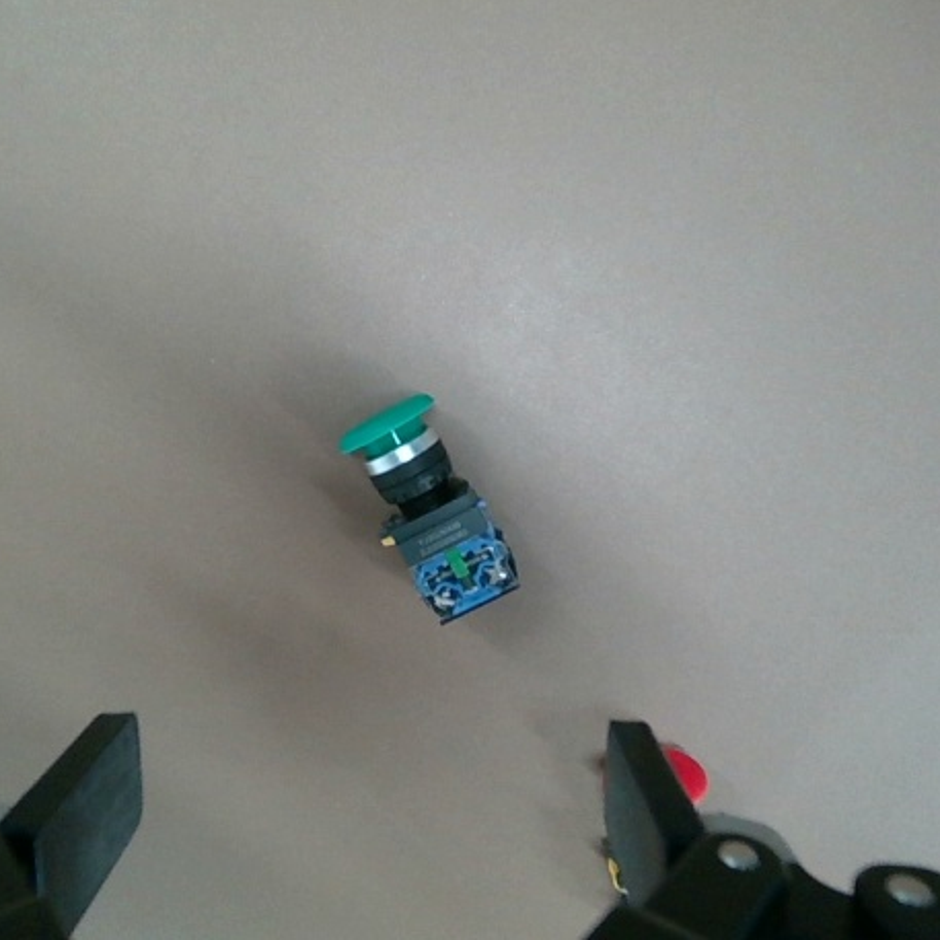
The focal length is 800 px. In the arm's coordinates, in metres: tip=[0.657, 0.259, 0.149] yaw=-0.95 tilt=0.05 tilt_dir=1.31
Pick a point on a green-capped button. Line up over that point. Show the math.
Green-capped button: pixel (398, 424)
Where the gripper would land: (411, 588)
Error right in the image ≈ -0.004 m
Error up in the image ≈ 0.060 m
Image right, in the arm's axes = (cos(yaw), sin(yaw)) = (cos(-0.95), sin(-0.95)) = (0.582, -0.813)
Image up, in the arm's axes = (-sin(yaw), cos(yaw)) = (0.813, 0.582)
Move = error right × image right + error up × image up = -0.004 × (0.582, -0.813) + 0.060 × (0.813, 0.582) = (0.046, 0.038) m
Target = tip + move = (0.657, 0.259) + (0.046, 0.038) = (0.703, 0.297) m
Length of the move = √(0.046² + 0.038²) = 0.060 m
Lined up before moving (within 0.02 m)? 0.060 ≥ 0.02, so no
